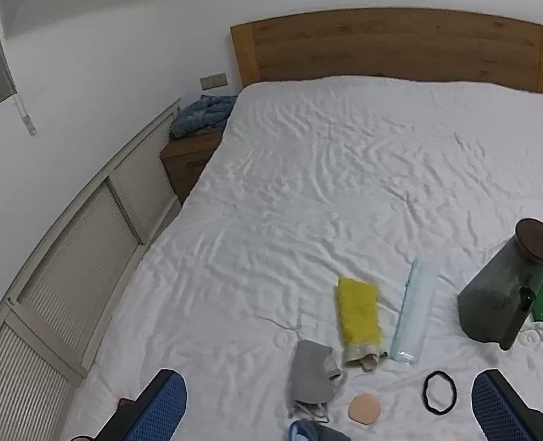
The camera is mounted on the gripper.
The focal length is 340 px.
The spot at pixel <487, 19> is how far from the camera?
52.7 inches
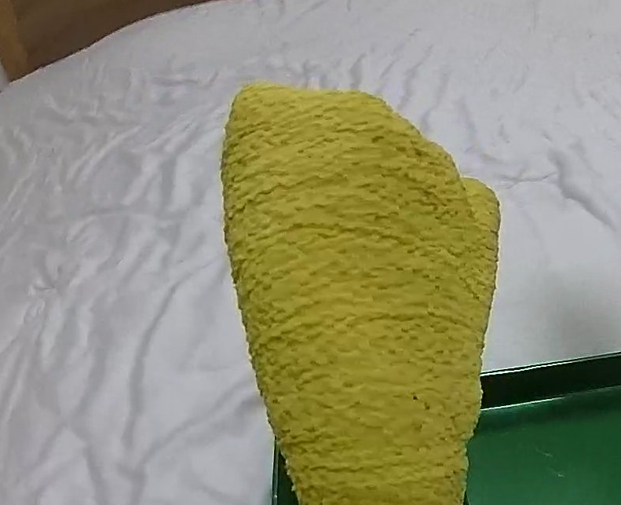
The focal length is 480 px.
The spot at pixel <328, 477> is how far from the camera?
2.4 inches
